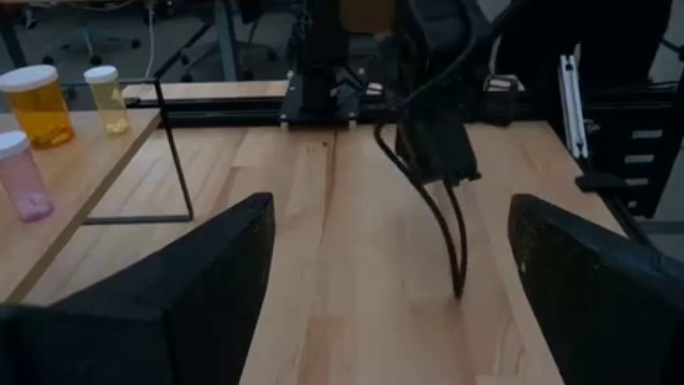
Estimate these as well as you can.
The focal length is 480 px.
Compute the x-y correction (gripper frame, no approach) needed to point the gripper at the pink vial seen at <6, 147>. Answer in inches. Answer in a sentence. Aligning the claw with the pink vial seen at <6, 147> in the end effector's frame takes 9.7 in left and 2.3 in down.
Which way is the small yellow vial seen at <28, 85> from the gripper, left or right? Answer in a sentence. Relative to my fingers, the small yellow vial seen at <28, 85> is on my left.
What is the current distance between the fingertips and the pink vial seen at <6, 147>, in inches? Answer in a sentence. Measured at the fingertips, my distance to the pink vial seen at <6, 147> is 12.6 in.
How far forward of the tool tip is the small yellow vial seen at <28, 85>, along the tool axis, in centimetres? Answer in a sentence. Looking down the gripper's axis, the fingertips are behind the small yellow vial seen at <28, 85> by 30.3 cm.
